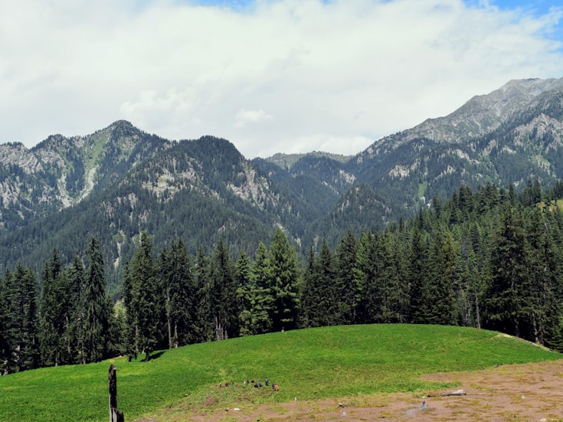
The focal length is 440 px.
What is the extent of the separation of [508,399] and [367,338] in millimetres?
29182

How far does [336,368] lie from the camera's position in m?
50.9

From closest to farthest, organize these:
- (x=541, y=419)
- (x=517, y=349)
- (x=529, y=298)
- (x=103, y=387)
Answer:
1. (x=541, y=419)
2. (x=103, y=387)
3. (x=517, y=349)
4. (x=529, y=298)

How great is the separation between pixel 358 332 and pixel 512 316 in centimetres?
2534

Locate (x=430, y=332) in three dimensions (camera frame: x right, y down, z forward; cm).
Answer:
(2198, 1788, 6474)

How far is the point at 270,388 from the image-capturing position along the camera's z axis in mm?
45457

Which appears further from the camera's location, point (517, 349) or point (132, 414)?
point (517, 349)

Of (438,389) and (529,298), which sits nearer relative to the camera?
(438,389)

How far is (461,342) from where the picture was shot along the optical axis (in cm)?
6029

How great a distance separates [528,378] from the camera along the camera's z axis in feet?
144

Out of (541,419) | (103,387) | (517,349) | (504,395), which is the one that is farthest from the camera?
(517,349)

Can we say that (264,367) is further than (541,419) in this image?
Yes

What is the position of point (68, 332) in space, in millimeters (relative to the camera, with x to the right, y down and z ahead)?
(-36849, 20974, 77626)

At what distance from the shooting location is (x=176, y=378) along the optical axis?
51.4m

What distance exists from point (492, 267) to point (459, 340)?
20964mm

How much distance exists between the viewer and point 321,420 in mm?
32303

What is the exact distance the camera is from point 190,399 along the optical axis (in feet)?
144

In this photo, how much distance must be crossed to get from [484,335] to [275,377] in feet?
111

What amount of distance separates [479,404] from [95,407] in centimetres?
3292

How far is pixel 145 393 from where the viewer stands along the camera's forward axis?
45668 mm

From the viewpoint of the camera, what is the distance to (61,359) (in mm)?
78241

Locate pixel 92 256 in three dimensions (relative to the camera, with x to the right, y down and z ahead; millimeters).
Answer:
(-31825, 7742, 75164)

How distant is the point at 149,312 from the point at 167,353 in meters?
7.39
